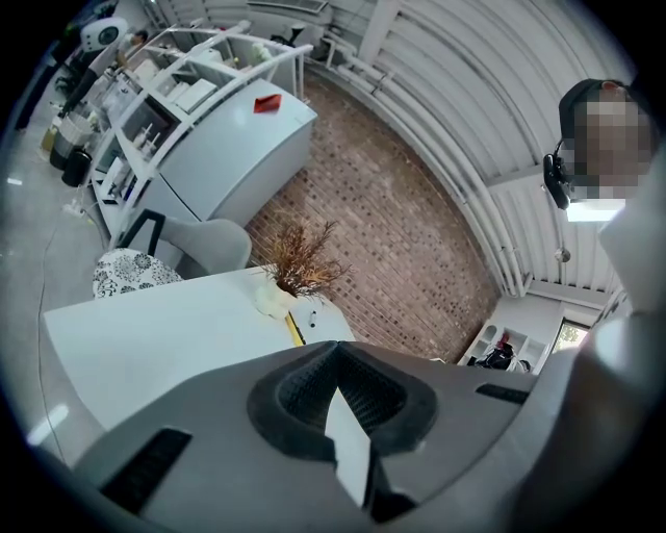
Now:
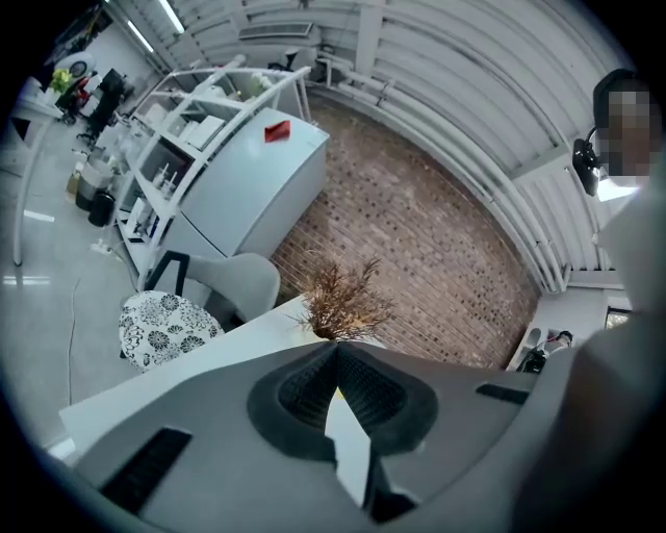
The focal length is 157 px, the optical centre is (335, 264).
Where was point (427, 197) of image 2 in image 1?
[403, 189]
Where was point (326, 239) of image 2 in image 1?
[301, 216]
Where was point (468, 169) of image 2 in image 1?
[448, 169]
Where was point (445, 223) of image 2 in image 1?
[417, 216]
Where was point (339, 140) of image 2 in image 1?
[328, 121]
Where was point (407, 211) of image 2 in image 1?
[382, 200]
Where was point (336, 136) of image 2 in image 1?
[325, 117]
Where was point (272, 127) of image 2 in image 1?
[262, 99]
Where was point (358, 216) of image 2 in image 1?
[335, 197]
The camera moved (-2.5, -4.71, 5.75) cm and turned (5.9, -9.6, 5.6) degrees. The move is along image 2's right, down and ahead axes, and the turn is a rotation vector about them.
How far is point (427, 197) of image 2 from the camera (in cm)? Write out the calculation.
Same point in image 1: (403, 189)
Lens distortion: too large to triangulate
Depth by eye ~ 136.2 cm
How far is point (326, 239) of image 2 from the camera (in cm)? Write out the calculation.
Same point in image 1: (301, 216)
Lens distortion: small
Without the rotation = (301, 216) rotated by (-5.9, 9.6, -5.6) degrees = (325, 236)
Disparity in y = 236 - 239 = -3 px, too small to triangulate
Depth by eye ~ 134.5 cm
